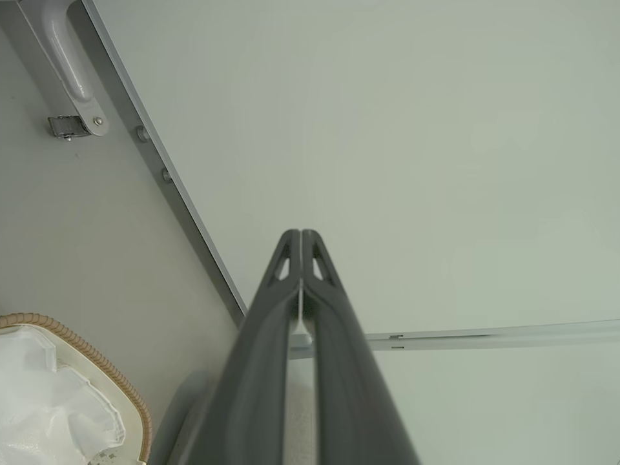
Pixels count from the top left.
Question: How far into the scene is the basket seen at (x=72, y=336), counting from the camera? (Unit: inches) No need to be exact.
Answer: 13 inches

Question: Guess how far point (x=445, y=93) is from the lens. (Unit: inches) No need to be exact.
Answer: 20 inches

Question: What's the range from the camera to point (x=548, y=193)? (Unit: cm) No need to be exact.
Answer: 57 centimeters

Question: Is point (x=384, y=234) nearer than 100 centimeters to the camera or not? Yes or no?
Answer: yes

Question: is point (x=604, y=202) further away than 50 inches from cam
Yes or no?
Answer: no

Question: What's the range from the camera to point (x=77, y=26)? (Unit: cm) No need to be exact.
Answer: 53 centimeters

